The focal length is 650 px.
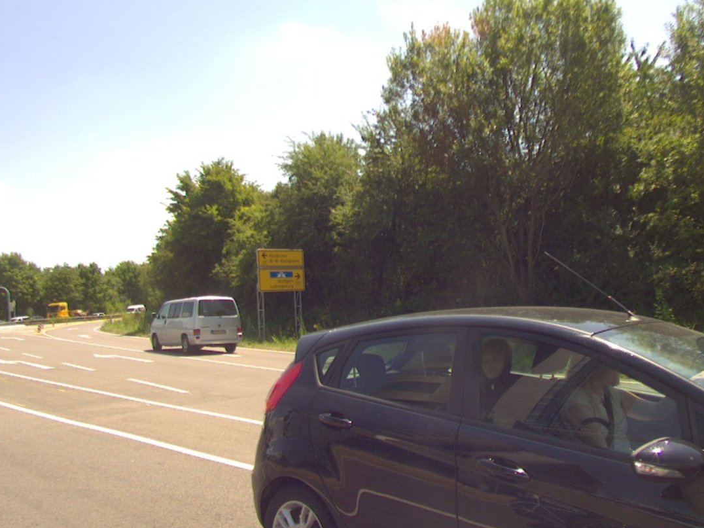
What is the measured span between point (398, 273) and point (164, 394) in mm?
17713

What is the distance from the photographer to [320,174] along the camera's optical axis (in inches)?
1249

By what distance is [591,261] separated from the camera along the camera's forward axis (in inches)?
812

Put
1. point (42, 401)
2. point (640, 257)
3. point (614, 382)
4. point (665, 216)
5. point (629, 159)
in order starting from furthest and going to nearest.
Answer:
point (629, 159), point (640, 257), point (665, 216), point (42, 401), point (614, 382)

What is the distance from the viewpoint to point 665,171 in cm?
1751

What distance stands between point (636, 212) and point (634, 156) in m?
2.23

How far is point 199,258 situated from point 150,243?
74.3 feet

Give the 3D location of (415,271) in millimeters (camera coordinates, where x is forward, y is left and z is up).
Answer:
(28764, -2808, -349)

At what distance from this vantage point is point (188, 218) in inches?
1645

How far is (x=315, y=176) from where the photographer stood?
1324 inches

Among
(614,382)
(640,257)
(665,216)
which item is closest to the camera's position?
(614,382)

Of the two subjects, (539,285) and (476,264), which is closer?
(539,285)

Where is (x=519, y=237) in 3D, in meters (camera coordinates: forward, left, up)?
(23.55, -6.08, 0.95)

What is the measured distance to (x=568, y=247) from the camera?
872 inches

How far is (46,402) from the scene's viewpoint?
35.5ft

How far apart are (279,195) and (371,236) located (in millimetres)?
11435

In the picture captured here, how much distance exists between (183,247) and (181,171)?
17.3 ft

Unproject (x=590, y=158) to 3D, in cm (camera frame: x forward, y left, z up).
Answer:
(2242, -820, 352)

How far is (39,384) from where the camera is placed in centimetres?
1350

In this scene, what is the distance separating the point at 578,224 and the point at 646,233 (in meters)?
2.62

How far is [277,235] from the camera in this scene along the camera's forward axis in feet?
118

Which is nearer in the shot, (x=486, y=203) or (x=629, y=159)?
(x=629, y=159)

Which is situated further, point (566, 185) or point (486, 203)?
point (486, 203)
